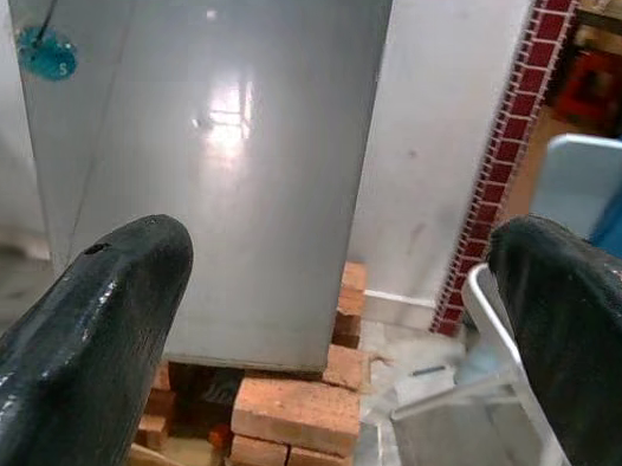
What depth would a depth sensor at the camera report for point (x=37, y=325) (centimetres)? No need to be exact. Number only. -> 6
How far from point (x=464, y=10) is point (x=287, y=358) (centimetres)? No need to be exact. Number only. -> 72
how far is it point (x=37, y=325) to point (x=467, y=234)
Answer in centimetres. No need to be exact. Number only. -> 112
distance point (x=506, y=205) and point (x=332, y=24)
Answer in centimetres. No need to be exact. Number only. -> 69
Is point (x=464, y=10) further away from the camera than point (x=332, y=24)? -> Yes
